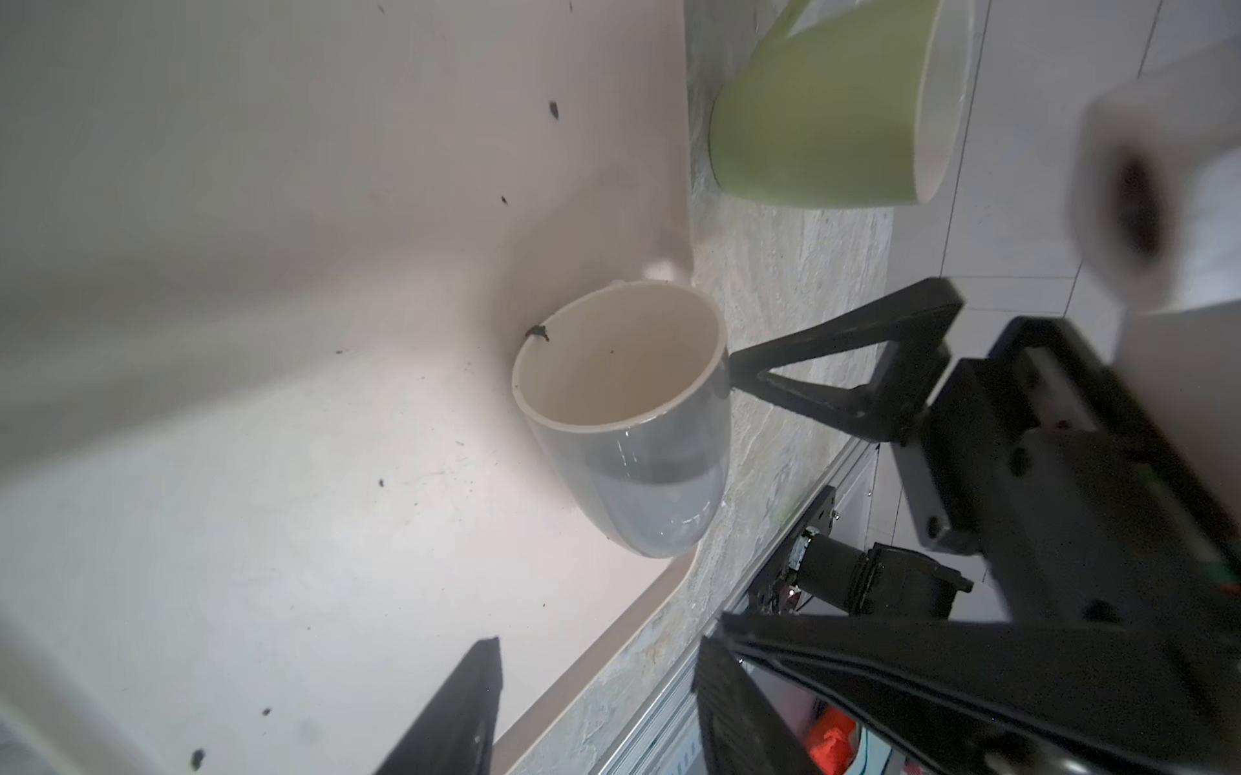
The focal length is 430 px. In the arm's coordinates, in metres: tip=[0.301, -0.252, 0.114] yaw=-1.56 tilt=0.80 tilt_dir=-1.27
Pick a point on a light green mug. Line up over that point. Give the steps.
Light green mug: at (819, 113)
Spot straight below the gripper: (405, 505)
Offset right in the picture ≈ 0.177 m
Offset up in the picture ≈ 0.147 m
Picture right, in the arm's axes = (cos(yaw), sin(yaw)) = (cos(-1.56), sin(-1.56)) = (0.011, -1.000)
Picture up, in the arm's axes = (-sin(yaw), cos(yaw)) = (1.000, 0.011)
Move = offset right × picture right + offset up × picture up = 0.177 × (0.011, -1.000) + 0.147 × (1.000, 0.011) = (0.149, -0.175) m
Goal = tip + move = (0.301, -0.252) + (0.149, -0.175) = (0.450, -0.427) m
Distance to move = √(0.149² + (-0.175)²) = 0.230 m
Lined up already (within 0.02 m)? 0.230 ≥ 0.02, so no
